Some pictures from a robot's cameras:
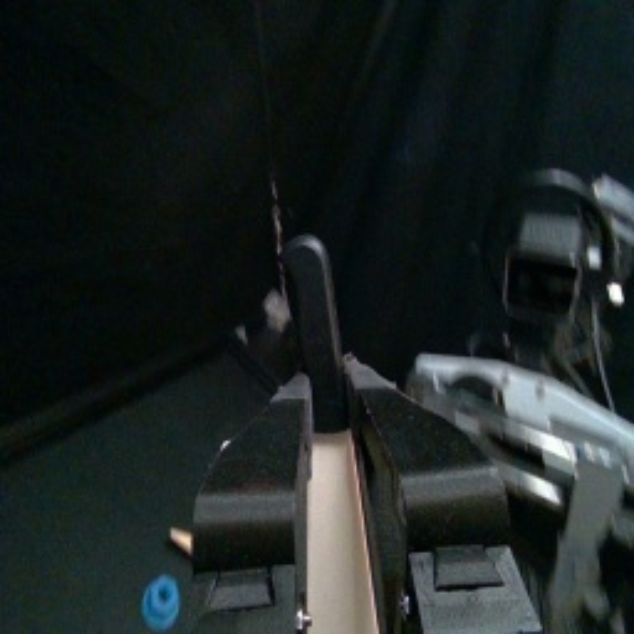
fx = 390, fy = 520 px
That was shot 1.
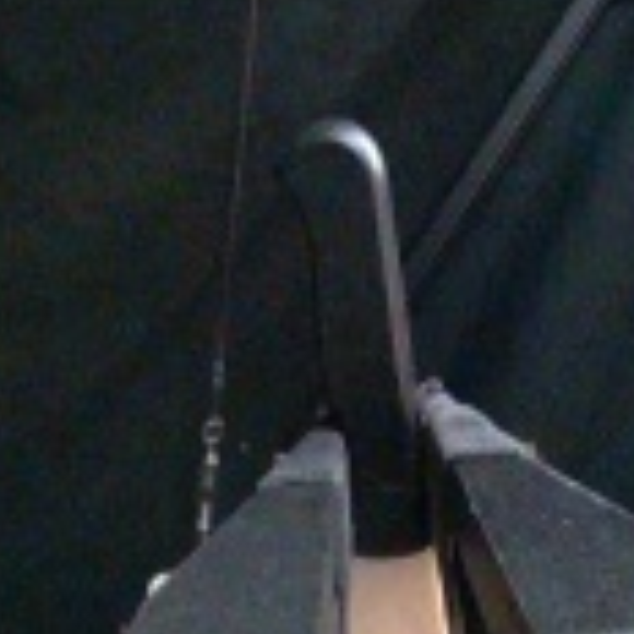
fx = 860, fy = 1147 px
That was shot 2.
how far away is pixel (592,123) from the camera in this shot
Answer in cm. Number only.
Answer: 83.1
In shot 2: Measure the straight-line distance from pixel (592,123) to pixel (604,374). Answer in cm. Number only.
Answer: 18.6
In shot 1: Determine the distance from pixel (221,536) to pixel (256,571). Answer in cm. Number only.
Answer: 0.8
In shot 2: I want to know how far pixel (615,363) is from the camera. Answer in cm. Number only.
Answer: 81.7
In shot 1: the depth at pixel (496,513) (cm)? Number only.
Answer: 7.2
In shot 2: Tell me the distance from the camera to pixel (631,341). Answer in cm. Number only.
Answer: 81.4
